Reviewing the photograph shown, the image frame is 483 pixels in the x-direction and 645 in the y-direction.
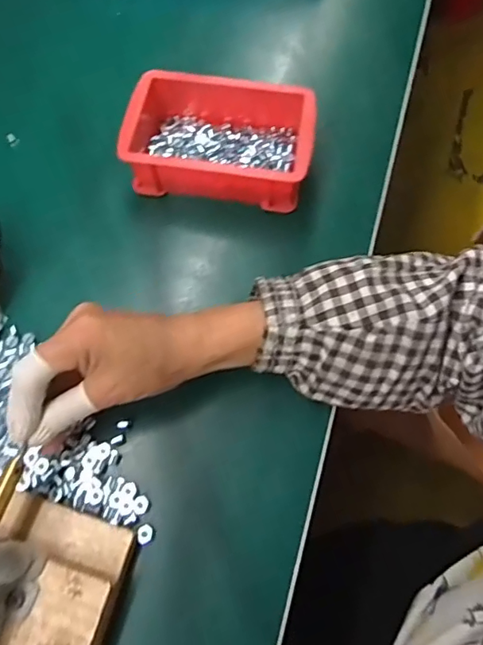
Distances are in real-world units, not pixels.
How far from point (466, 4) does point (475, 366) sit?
63.21 inches

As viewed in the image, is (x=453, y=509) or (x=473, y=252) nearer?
(x=473, y=252)

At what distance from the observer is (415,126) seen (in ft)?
4.694

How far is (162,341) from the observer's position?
1.036ft

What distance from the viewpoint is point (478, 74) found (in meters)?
1.508

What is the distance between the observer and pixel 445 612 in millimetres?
443

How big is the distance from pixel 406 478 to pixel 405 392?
2.127 ft

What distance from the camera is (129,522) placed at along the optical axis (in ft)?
1.145

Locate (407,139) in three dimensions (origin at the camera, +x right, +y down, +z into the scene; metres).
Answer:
(0.484, -0.531, 1.421)

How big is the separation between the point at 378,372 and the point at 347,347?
30 mm

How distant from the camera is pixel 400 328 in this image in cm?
32.7

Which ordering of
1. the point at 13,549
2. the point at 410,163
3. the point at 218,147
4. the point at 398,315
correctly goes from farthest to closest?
the point at 410,163 > the point at 218,147 > the point at 398,315 > the point at 13,549

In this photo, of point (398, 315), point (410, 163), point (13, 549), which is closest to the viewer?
point (13, 549)

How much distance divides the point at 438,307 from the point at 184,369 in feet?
0.535

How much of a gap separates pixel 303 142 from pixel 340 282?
13.3 centimetres

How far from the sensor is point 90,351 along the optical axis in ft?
0.982

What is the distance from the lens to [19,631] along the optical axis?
1.000 feet

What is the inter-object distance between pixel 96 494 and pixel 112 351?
105 mm

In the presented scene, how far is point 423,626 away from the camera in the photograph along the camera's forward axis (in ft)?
1.460

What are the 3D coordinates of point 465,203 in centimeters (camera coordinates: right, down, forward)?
(63.8, -34.1, 141.6)

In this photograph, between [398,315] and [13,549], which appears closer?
[13,549]

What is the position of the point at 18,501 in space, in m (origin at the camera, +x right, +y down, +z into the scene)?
(-0.138, 0.108, 0.342)
